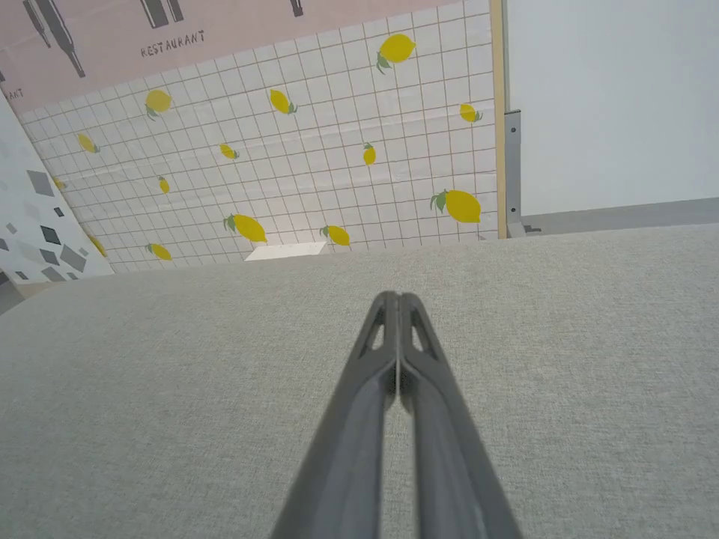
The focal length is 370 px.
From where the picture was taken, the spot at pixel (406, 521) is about 6.8 in away.
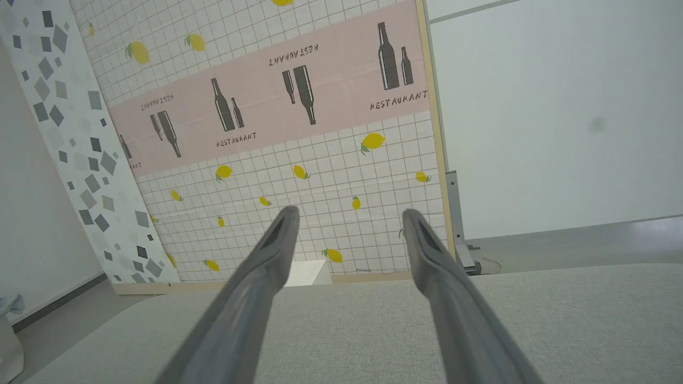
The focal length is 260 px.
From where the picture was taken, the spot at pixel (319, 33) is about 31.4 in away.
